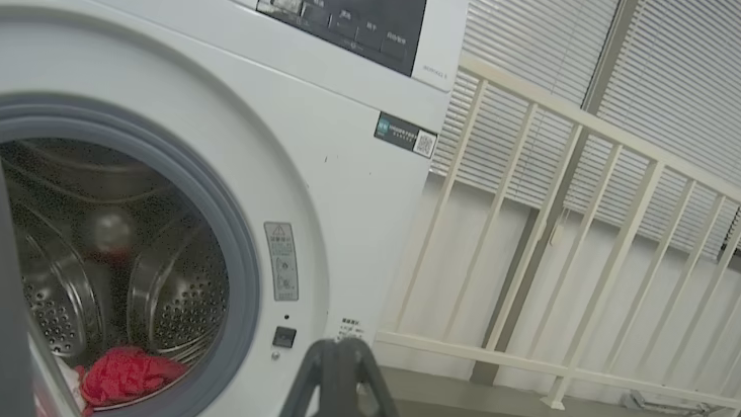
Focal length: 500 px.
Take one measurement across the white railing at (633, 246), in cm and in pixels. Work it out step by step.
Actual size ≈ 84.1 cm
Endpoints: (583, 381), (668, 153)
Size in pixels = √((668 − 583)² + (381 − 153)²) = 243 px
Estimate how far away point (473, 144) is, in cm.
143.5
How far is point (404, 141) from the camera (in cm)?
47.1
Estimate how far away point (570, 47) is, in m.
1.44
